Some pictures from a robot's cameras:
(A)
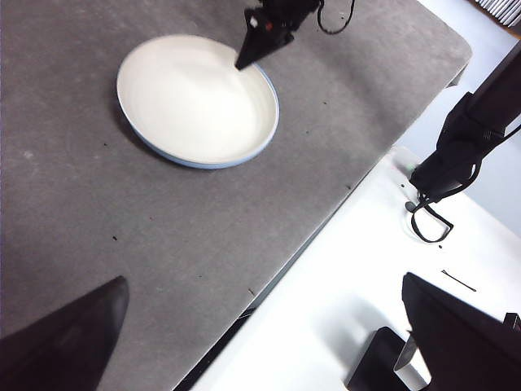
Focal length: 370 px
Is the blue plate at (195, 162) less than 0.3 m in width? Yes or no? yes
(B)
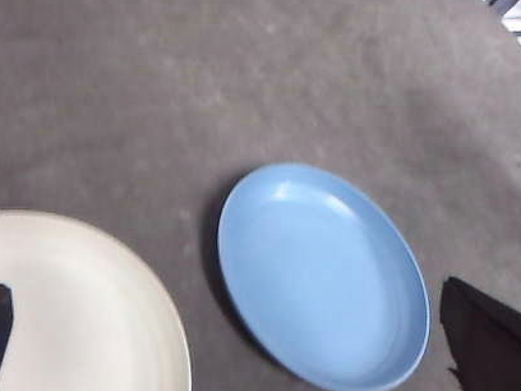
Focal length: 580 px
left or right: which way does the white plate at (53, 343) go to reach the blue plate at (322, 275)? right
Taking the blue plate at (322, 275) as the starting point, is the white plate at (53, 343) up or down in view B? down
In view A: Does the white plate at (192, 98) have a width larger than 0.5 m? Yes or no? no
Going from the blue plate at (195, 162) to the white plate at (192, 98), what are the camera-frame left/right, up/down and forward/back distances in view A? left by 0.016 m; up by 0.095 m; forward by 0.060 m
